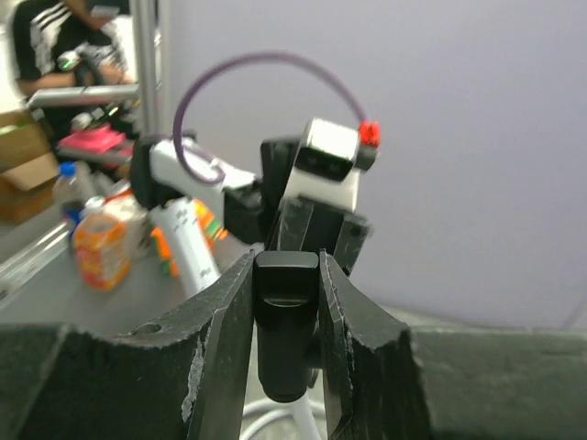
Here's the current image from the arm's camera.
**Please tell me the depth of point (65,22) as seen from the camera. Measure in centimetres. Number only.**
142.3

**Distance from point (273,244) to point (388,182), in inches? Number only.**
20.9

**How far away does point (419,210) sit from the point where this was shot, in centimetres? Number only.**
77.8

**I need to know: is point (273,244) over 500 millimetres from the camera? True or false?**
False

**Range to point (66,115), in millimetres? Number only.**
1478

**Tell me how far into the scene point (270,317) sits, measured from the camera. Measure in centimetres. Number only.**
13.5

